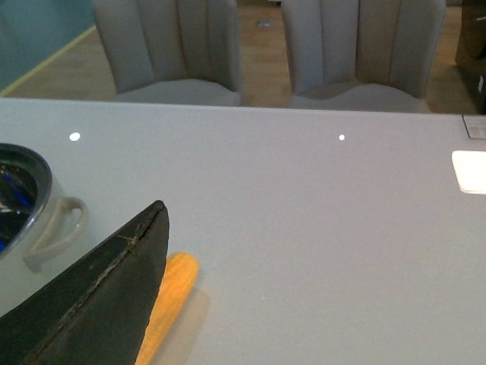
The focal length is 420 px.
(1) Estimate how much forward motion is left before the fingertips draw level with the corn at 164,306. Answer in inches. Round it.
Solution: 8
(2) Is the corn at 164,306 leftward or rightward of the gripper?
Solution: left
